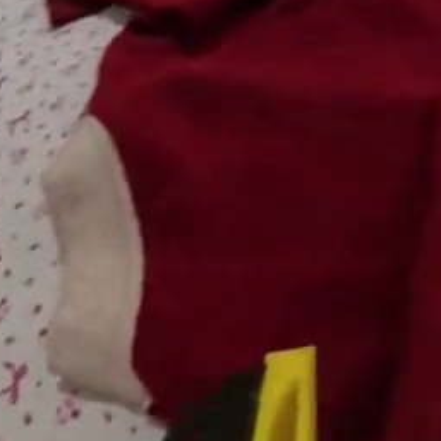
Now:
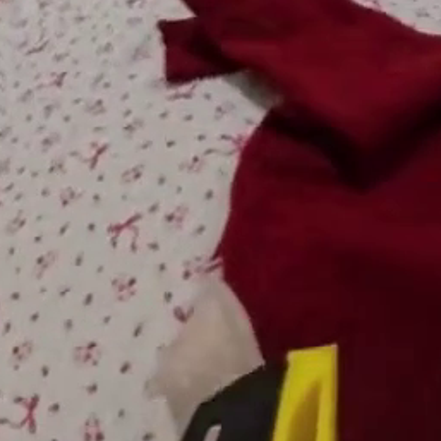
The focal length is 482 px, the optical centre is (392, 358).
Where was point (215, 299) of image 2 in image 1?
[84, 126]
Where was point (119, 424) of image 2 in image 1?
[14, 244]
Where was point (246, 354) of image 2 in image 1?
[106, 152]
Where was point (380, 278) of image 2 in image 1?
[213, 95]
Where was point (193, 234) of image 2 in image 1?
[70, 111]
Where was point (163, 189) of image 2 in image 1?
[49, 89]
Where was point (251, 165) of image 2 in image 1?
[114, 53]
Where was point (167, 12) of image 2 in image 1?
out of view
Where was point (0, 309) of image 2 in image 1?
out of view
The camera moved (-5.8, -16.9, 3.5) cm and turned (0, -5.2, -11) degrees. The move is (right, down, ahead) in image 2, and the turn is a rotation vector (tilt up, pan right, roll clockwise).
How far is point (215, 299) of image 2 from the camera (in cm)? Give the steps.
Same point in image 1: (84, 126)
Lens distortion: too large to triangulate
Depth ≈ 26.6 cm
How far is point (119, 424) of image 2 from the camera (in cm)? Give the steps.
Same point in image 1: (14, 244)
Lens distortion: too large to triangulate
Depth ≈ 26.5 cm
